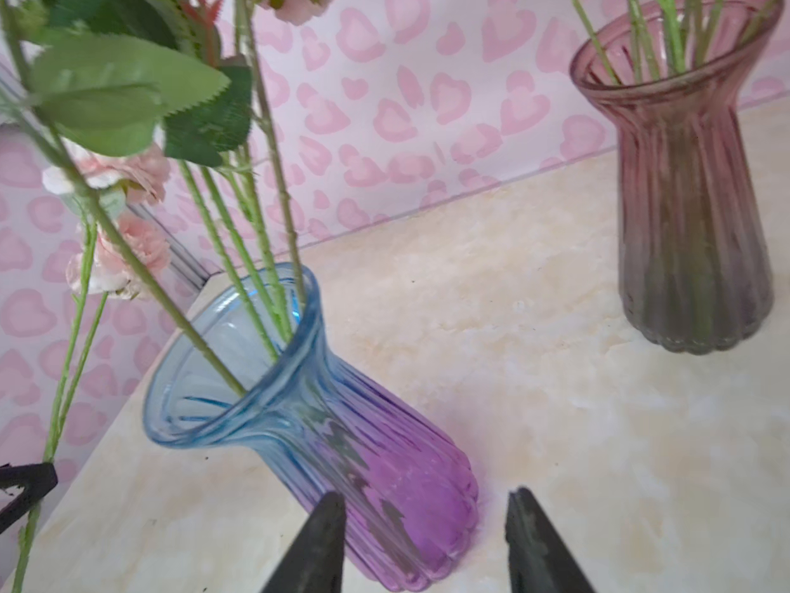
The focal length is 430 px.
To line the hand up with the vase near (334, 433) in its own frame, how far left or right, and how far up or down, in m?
Left by 0.043 metres, down by 0.082 metres
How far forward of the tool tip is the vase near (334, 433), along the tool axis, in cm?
About 10.0 centimetres
